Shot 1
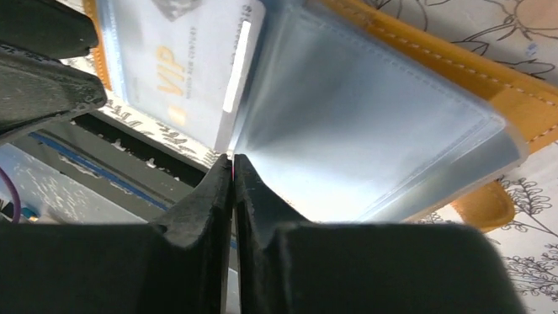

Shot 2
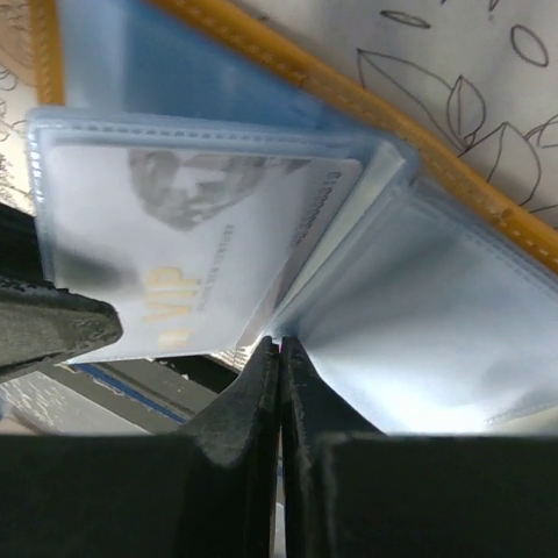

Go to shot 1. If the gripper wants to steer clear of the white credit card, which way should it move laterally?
Right
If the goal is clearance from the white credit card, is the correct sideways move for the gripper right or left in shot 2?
Right
